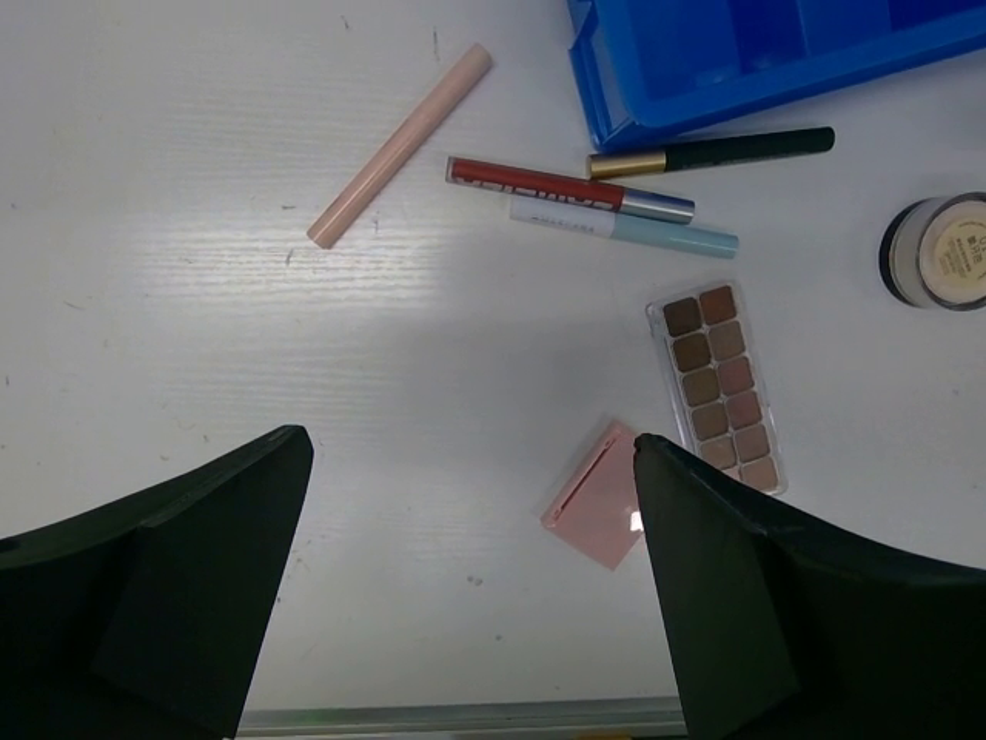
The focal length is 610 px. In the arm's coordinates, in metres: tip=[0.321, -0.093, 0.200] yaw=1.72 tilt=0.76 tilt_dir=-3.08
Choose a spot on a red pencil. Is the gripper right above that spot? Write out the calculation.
Red pencil: at (604, 196)
Where the gripper would land: (456, 363)
Offset right in the picture ≈ 0.076 m
Offset up in the picture ≈ 0.088 m
Picture right, in the arm's axes = (cos(yaw), sin(yaw)) = (cos(1.72), sin(1.72)) = (-0.149, 0.989)
Picture up, in the arm's axes = (-sin(yaw), cos(yaw)) = (-0.989, -0.149)
Move = offset right × picture right + offset up × picture up = 0.076 × (-0.149, 0.989) + 0.088 × (-0.989, -0.149) = (-0.098, 0.062) m
New position = tip + move = (0.321, -0.093) + (-0.098, 0.062) = (0.223, -0.031) m
Distance to move = √((-0.098)² + 0.062²) = 0.116 m
Lined up (within 0.02 m)? 0.116 ≥ 0.02, so no
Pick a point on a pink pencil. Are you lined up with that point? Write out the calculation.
Pink pencil: at (473, 65)
Where the gripper would land: (456, 363)
Offset right in the picture ≈ 0.009 m
Offset up in the picture ≈ 0.152 m
Picture right, in the arm's axes = (cos(yaw), sin(yaw)) = (cos(1.72), sin(1.72)) = (-0.149, 0.989)
Picture up, in the arm's axes = (-sin(yaw), cos(yaw)) = (-0.989, -0.149)
Move = offset right × picture right + offset up × picture up = 0.009 × (-0.149, 0.989) + 0.152 × (-0.989, -0.149) = (-0.152, -0.014) m
New position = tip + move = (0.321, -0.093) + (-0.152, -0.014) = (0.169, -0.107) m
Distance to move = √((-0.152)² + (-0.014)²) = 0.153 m
Lined up (within 0.02 m)? 0.153 ≥ 0.02, so no
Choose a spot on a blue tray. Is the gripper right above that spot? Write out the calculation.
Blue tray: at (666, 68)
Where the gripper would land: (456, 363)
Offset right in the picture ≈ 0.109 m
Offset up in the picture ≈ 0.154 m
Picture right, in the arm's axes = (cos(yaw), sin(yaw)) = (cos(1.72), sin(1.72)) = (-0.149, 0.989)
Picture up, in the arm's axes = (-sin(yaw), cos(yaw)) = (-0.989, -0.149)
Move = offset right × picture right + offset up × picture up = 0.109 × (-0.149, 0.989) + 0.154 × (-0.989, -0.149) = (-0.169, 0.085) m
New position = tip + move = (0.321, -0.093) + (-0.169, 0.085) = (0.152, -0.008) m
Distance to move = √((-0.169)² + 0.085²) = 0.189 m
Lined up (within 0.02 m)? 0.189 ≥ 0.02, so no
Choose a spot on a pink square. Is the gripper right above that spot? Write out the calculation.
Pink square: at (593, 515)
Where the gripper would land: (456, 363)
Offset right in the picture ≈ 0.079 m
Offset up in the picture ≈ -0.088 m
Picture right, in the arm's axes = (cos(yaw), sin(yaw)) = (cos(1.72), sin(1.72)) = (-0.149, 0.989)
Picture up, in the arm's axes = (-sin(yaw), cos(yaw)) = (-0.989, -0.149)
Move = offset right × picture right + offset up × picture up = 0.079 × (-0.149, 0.989) + (-0.088) × (-0.989, -0.149) = (0.075, 0.091) m
New position = tip + move = (0.321, -0.093) + (0.075, 0.091) = (0.396, -0.002) m
Distance to move = √(0.075² + 0.091²) = 0.118 m
Lined up (within 0.02 m)? 0.118 ≥ 0.02, so no
